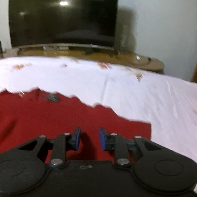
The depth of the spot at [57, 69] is 41.5 centimetres.
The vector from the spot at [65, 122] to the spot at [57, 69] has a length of 29.4 centimetres.
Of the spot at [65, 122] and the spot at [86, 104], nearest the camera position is the spot at [65, 122].
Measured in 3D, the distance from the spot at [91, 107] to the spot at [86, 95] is 7.6 centimetres.
